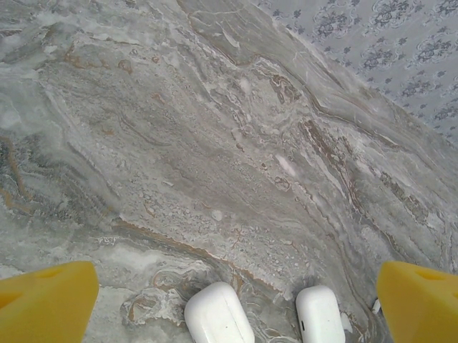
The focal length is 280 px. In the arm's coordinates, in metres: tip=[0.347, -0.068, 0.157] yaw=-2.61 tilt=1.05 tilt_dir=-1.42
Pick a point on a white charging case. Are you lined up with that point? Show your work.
White charging case: at (320, 323)
Spot straight below the gripper: (126, 296)
Gap right in the image ≈ 0.164 m
Gap up in the image ≈ -0.017 m
Image right, in the arm's axes = (cos(yaw), sin(yaw)) = (cos(-2.61), sin(-2.61)) = (-0.862, -0.507)
Image up, in the arm's axes = (-sin(yaw), cos(yaw)) = (0.507, -0.862)
Move = gap right × image right + gap up × image up = 0.164 × (-0.862, -0.507) + (-0.017) × (0.507, -0.862) = (-0.150, -0.068) m
Target = tip + move = (0.347, -0.068) + (-0.150, -0.068) = (0.197, -0.136) m
Distance to move = √((-0.150)² + (-0.068)²) = 0.165 m
Lined up (within 0.02 m)? 0.165 ≥ 0.02, so no
